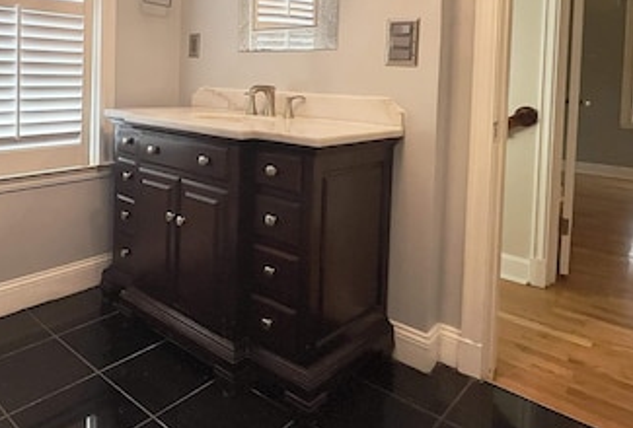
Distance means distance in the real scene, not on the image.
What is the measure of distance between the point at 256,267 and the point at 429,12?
112cm

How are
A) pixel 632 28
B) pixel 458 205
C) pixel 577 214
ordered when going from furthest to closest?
pixel 632 28 > pixel 577 214 > pixel 458 205

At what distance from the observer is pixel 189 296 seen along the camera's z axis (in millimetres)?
2101

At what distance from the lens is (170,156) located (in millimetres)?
2081

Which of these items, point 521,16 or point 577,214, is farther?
point 577,214

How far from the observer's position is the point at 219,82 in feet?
8.75

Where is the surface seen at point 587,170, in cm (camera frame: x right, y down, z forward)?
(320, -60, 714)

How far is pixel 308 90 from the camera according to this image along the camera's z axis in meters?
2.35

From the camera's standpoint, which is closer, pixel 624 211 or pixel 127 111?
pixel 127 111

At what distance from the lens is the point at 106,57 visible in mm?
2443

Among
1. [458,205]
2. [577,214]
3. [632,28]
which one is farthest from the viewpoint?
[632,28]

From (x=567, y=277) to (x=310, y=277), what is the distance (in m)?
2.12

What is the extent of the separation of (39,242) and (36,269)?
128 millimetres

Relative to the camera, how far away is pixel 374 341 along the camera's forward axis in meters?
2.18

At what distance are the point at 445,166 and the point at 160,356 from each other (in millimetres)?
1324

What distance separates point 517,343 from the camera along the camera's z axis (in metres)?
2.55

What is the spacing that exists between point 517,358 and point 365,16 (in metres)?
1.50

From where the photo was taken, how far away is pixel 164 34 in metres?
2.73

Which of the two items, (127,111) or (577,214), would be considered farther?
(577,214)

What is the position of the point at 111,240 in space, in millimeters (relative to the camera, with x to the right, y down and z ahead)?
(-1055, 132, 2664)

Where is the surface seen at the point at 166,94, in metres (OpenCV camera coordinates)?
(-0.84, -0.67, 2.82)

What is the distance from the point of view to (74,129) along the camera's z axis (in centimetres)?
241

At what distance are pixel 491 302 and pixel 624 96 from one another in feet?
18.5
